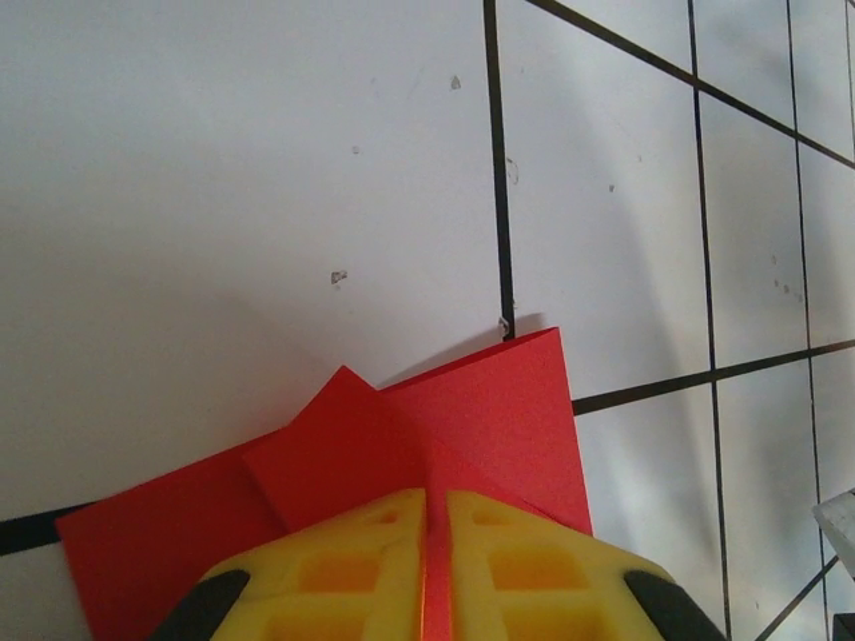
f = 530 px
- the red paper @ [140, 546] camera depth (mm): 70
